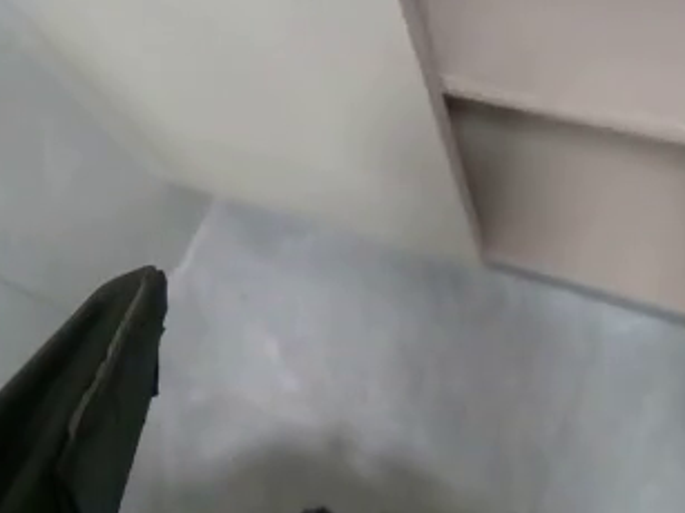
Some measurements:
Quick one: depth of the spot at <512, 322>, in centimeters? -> 85.3 cm
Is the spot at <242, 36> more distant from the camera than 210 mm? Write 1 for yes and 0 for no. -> 1
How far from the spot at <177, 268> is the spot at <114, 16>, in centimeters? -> 49.8 cm
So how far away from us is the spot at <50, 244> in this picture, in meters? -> 0.793 m
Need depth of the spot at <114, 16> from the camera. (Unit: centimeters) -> 53.0 cm
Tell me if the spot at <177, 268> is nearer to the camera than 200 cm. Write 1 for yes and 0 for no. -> 1
